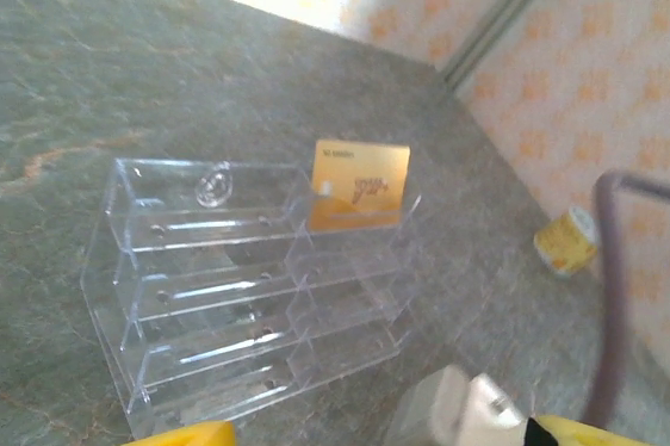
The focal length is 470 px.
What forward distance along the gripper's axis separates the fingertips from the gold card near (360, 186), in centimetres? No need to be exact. 23 centimetres
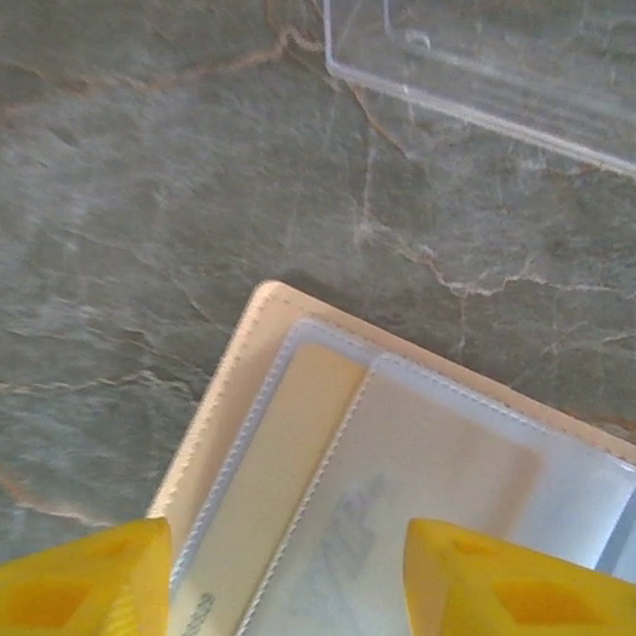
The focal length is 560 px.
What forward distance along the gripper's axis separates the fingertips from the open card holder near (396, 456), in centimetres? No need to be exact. 3 centimetres
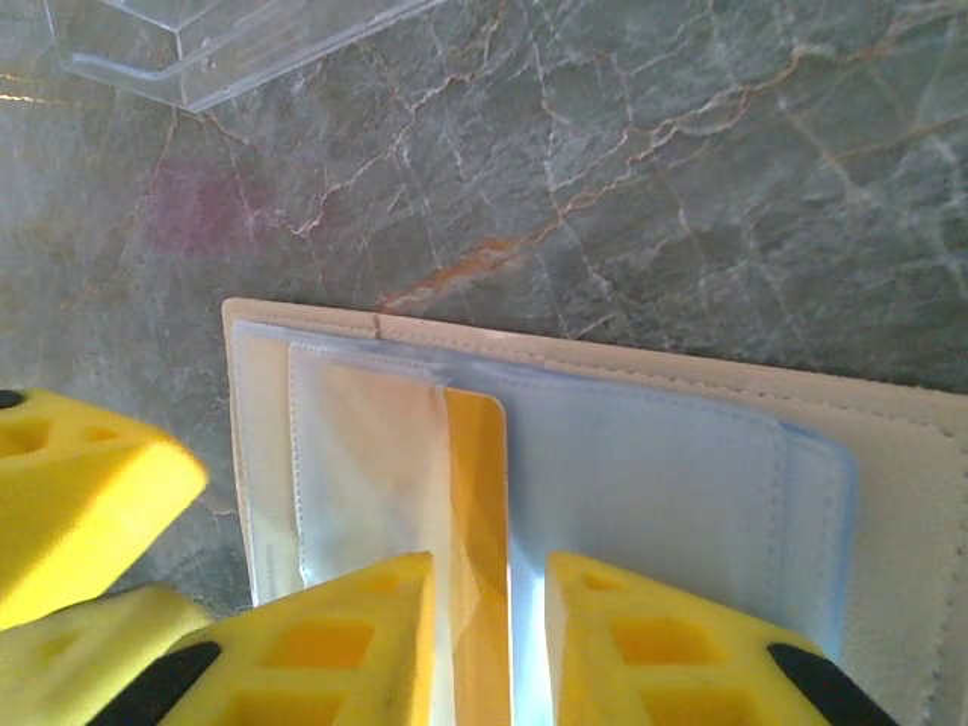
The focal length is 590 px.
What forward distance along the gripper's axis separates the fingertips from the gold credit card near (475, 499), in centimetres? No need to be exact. 2 centimetres
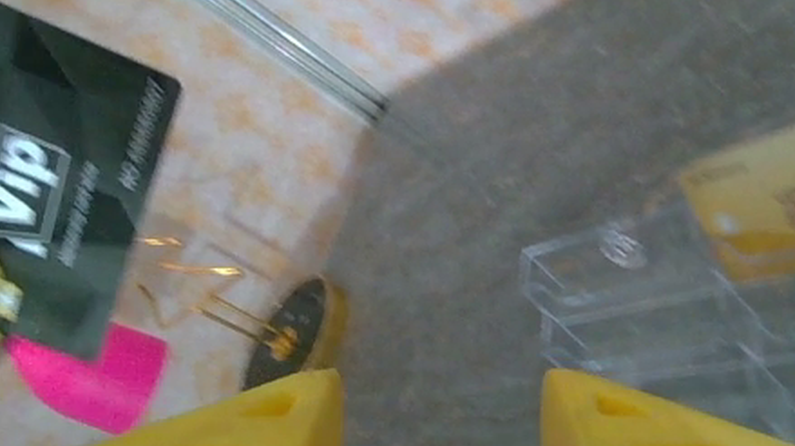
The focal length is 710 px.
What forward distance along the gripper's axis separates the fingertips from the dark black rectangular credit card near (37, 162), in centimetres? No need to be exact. 7 centimetres
